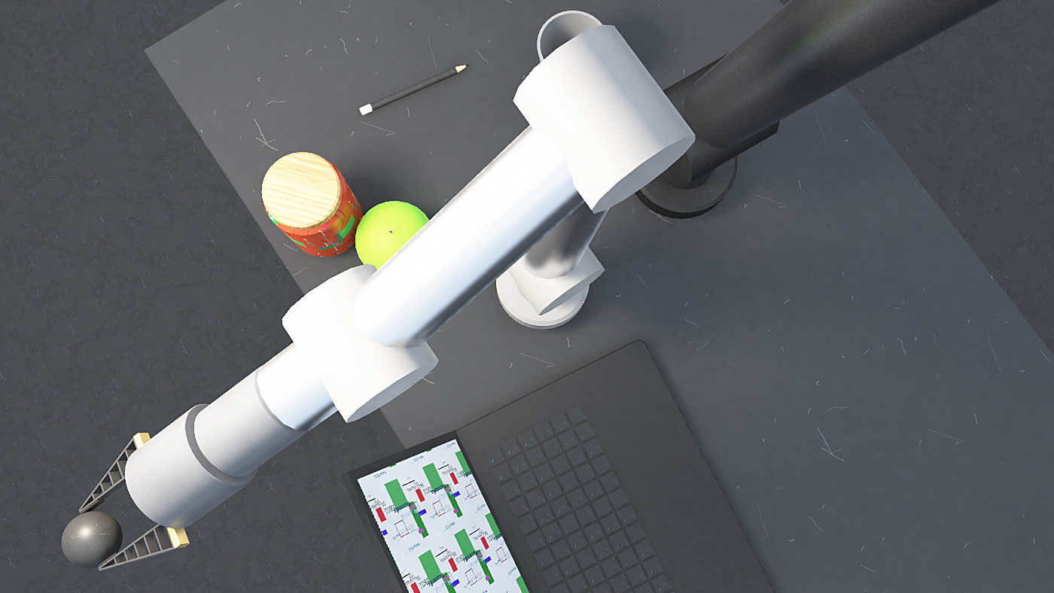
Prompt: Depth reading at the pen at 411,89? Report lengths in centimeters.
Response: 104.5

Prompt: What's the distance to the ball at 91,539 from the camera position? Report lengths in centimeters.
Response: 71.2

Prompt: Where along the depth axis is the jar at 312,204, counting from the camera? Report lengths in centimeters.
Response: 89.7

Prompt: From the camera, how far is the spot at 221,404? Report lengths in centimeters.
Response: 66.3

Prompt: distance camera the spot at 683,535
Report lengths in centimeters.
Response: 96.8

